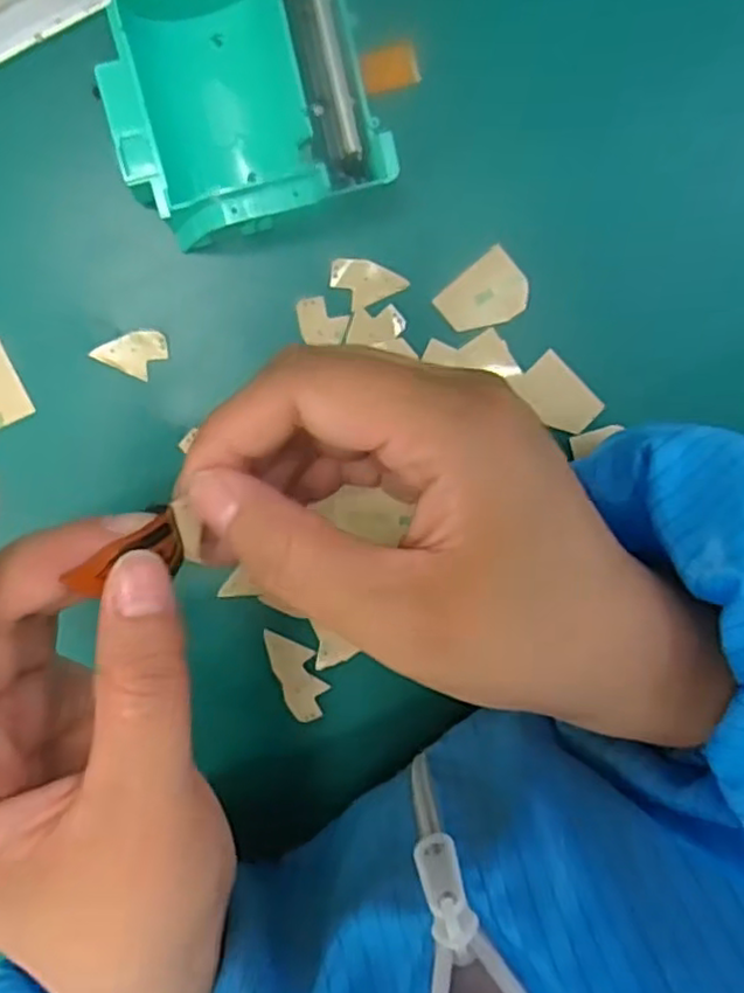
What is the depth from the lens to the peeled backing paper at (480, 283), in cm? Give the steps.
Opposite edges: (450, 327), (519, 268)
Real size across the line of sight ≈ 3.2 cm
Size in the image = √((519 - 450)² + (327 - 268)²) = 91 px
Focal length ≈ 770 px
Depth = focal length × real size / size in the image = 770 × 3.2 / 91 = 27.1 cm
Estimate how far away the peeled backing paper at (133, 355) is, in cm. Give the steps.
Opposite edges: (87, 355), (169, 355)
Real size across the line of sight ≈ 2.8 cm
Size in the image = 169 - 87 = 82 px
Depth = focal length × real size / size in the image = 770 × 2.8 / 82 = 26.3 cm
